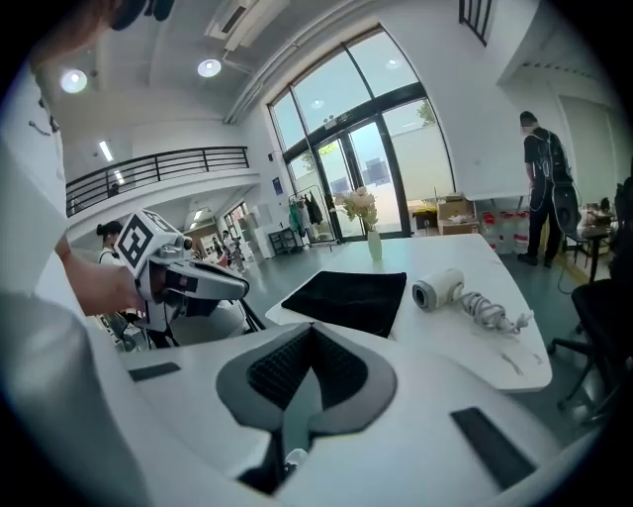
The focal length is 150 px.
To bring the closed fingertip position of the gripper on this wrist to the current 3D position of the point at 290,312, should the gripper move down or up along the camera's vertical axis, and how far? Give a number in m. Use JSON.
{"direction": "down", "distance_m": 0.150}

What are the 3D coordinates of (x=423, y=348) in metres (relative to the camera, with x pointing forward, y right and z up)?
(0.207, 0.202, -0.184)

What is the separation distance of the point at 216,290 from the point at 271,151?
4393 millimetres

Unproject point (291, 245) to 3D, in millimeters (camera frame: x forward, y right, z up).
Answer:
(4238, -648, 76)

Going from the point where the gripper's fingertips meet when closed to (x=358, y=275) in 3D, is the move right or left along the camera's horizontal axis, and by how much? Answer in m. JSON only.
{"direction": "right", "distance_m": 0.169}

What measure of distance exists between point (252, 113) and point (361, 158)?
3619mm

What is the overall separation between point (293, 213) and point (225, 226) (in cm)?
402.5

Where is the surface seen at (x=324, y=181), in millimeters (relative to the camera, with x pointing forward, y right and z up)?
(3322, 258, 1543)

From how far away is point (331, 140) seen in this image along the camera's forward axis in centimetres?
283.4

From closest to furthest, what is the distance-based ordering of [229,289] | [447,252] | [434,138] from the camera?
1. [229,289]
2. [447,252]
3. [434,138]

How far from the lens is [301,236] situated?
3824 millimetres

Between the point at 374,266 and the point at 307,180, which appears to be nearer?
the point at 374,266

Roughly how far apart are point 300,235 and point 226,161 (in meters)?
3.096

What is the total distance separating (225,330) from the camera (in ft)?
2.369

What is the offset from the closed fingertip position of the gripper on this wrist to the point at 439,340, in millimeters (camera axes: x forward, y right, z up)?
(99, 244, -121)

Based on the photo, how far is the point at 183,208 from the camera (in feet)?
12.168

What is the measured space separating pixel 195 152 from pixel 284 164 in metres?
2.507

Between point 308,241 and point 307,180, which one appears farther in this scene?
point 308,241

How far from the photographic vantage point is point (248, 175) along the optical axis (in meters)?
4.005

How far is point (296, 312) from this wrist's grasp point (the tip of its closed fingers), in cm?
36.3

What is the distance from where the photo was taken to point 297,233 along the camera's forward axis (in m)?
3.872

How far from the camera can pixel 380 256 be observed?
1.973ft

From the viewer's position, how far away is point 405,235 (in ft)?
8.874

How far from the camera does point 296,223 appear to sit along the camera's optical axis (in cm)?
368.6

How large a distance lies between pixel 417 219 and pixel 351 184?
1.520 meters

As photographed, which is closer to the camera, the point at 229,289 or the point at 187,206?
the point at 229,289

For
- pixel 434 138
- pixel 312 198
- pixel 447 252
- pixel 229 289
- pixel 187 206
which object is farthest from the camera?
pixel 187 206
